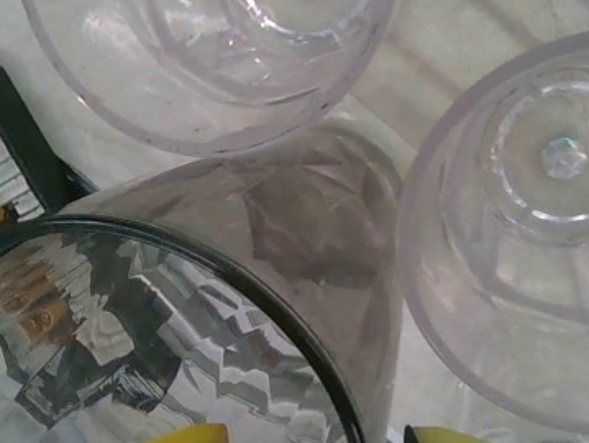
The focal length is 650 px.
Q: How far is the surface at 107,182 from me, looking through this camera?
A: 25.5 centimeters
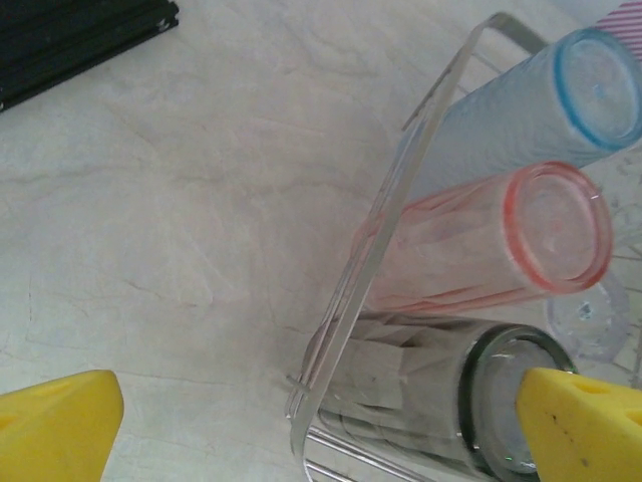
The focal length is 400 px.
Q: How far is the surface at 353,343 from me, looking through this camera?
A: 21.7 centimeters
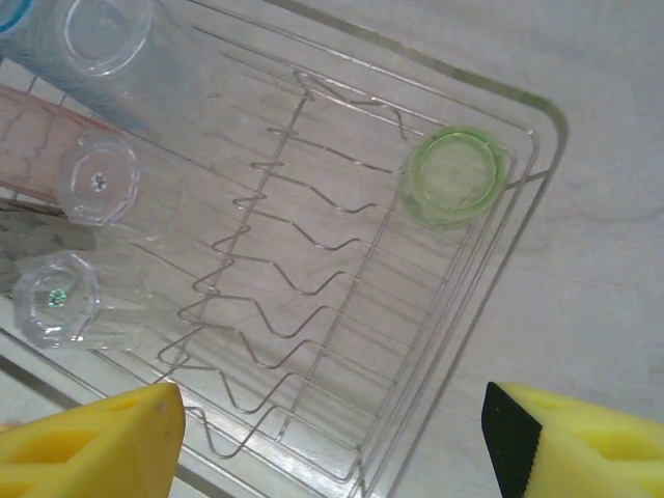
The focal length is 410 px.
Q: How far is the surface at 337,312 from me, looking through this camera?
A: 35.1 centimeters
